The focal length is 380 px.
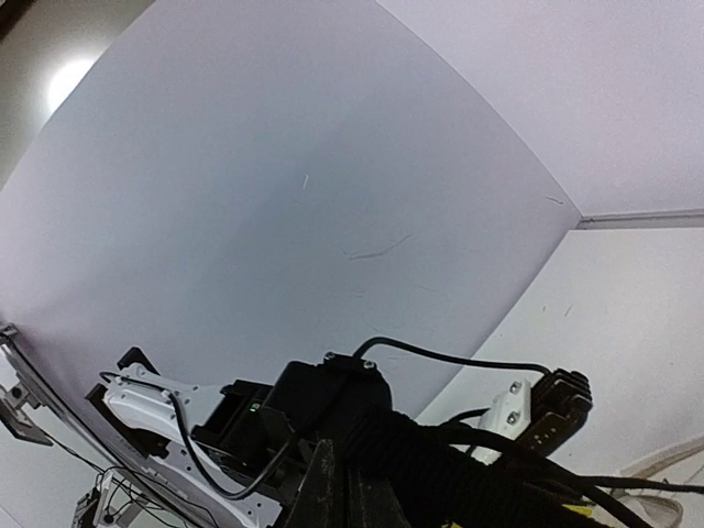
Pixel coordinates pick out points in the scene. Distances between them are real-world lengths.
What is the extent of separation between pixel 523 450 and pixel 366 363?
3.79 inches

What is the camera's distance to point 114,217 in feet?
2.036

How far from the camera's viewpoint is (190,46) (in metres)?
0.620

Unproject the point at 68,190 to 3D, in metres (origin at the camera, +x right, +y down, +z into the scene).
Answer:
(-0.549, -0.148, 0.605)

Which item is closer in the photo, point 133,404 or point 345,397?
point 345,397

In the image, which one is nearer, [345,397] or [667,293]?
[345,397]

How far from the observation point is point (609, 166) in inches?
21.07

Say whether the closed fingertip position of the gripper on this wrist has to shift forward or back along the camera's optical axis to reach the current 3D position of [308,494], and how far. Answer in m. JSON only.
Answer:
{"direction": "back", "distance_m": 0.027}

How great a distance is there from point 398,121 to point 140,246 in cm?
53.7

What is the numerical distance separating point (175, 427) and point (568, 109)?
69.7 centimetres

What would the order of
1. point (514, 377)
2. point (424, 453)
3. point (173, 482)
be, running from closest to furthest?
point (424, 453)
point (514, 377)
point (173, 482)

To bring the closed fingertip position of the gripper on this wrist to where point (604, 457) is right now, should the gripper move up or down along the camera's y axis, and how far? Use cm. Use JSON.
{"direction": "down", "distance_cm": 15.6}

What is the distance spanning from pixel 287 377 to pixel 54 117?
31.18 inches

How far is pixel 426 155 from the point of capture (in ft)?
2.235

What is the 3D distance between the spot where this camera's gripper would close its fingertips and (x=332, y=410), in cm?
9.0

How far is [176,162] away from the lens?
63.0 cm

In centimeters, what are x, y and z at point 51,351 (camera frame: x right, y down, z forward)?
(-61.3, 18.0, 61.2)

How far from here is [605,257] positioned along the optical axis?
540 millimetres

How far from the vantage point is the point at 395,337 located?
68.5 cm

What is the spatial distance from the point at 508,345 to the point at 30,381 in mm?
946

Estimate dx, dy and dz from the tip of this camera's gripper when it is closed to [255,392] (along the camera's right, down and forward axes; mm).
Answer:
(-71, 49, 187)

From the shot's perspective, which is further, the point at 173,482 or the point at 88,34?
the point at 88,34

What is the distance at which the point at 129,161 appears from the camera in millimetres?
618

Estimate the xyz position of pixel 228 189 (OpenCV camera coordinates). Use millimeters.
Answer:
(-208, -134, 645)

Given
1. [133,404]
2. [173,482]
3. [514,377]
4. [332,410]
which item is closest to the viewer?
[332,410]

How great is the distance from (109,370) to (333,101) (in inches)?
26.71

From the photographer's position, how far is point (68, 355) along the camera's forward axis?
0.618 meters
